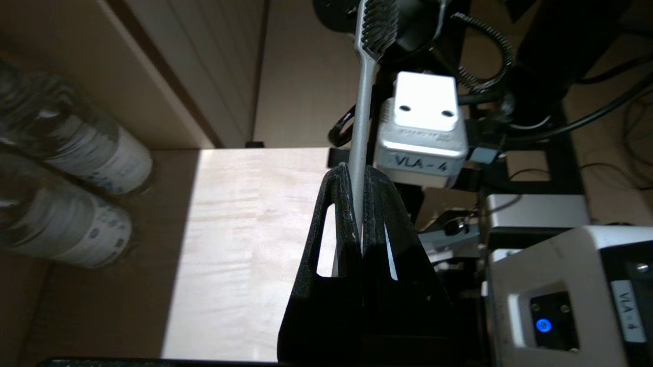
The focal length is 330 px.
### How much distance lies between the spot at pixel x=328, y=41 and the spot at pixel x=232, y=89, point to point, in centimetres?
58.5 cm

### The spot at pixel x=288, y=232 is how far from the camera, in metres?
0.366 m

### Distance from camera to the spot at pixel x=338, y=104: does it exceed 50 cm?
yes

